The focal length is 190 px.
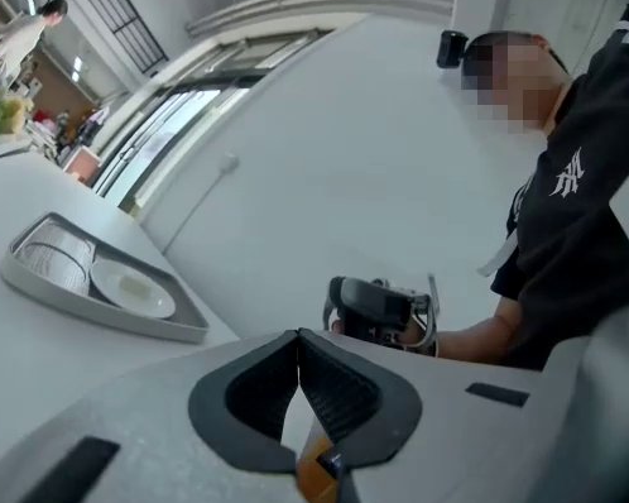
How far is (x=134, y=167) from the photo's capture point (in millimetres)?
1412

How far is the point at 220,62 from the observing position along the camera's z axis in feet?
5.918

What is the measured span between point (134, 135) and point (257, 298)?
3014mm

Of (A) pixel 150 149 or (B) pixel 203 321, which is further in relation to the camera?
(A) pixel 150 149

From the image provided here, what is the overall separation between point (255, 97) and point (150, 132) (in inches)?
73.69

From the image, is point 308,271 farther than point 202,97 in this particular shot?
No

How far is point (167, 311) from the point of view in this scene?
0.285 m

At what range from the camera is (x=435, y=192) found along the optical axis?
26.37 inches

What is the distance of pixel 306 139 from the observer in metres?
0.799

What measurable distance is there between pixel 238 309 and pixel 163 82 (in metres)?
4.535

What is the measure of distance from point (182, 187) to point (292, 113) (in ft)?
2.315

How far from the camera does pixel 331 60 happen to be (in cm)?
100.8

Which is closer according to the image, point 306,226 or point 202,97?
point 306,226

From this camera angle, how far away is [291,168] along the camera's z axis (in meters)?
0.760

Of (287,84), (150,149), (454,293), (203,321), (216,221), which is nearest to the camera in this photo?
(203,321)

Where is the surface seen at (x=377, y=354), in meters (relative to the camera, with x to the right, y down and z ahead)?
(0.028, 0.046, 0.080)

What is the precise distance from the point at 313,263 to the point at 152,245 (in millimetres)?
652

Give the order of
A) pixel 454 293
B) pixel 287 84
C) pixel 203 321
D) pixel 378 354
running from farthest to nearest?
pixel 287 84
pixel 454 293
pixel 203 321
pixel 378 354

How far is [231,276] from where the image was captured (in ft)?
2.100

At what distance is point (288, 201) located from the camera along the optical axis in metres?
0.718

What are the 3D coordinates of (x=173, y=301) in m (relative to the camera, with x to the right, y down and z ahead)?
(-0.285, 0.109, 0.327)

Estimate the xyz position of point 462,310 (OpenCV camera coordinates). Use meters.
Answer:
(0.494, 0.200, 0.555)

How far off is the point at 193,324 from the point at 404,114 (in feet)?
3.840
